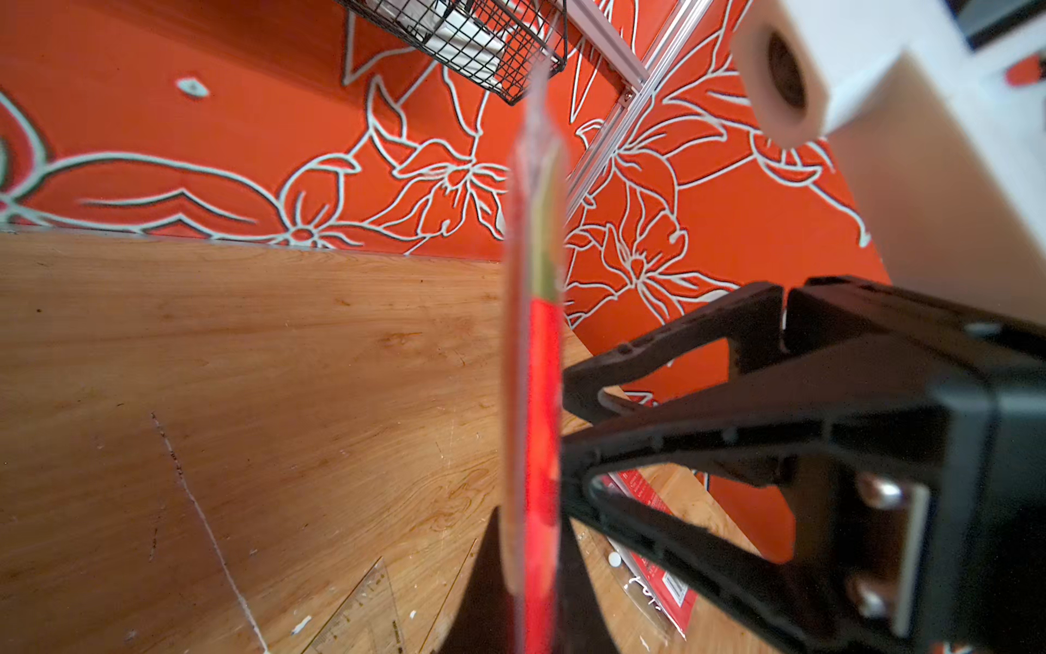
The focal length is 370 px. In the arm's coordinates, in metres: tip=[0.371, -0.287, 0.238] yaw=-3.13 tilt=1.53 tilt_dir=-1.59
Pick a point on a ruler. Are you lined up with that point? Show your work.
Ruler: at (361, 630)
Going straight down, the gripper lands at: (529, 523)
Offset right in the image ≈ 0.004 m
Offset up in the image ≈ 0.053 m (as if seen from straight overhead; perspective puts the point's pixel below the landing spot)
Image right, in the arm's axes = (cos(yaw), sin(yaw)) = (cos(-3.13), sin(-3.13)) = (-1.000, -0.012)
Image up, in the arm's axes = (-sin(yaw), cos(yaw)) = (0.012, -1.000)
Move = offset right × image right + offset up × image up = 0.004 × (-1.000, -0.012) + 0.053 × (0.012, -1.000) = (-0.003, -0.053) m
Target = tip + move = (0.371, -0.287) + (-0.003, -0.053) = (0.368, -0.340) m
Length of the move = √((-0.003)² + (-0.053)²) = 0.053 m
Lined up (within 0.02 m)? 0.053 ≥ 0.02, so no
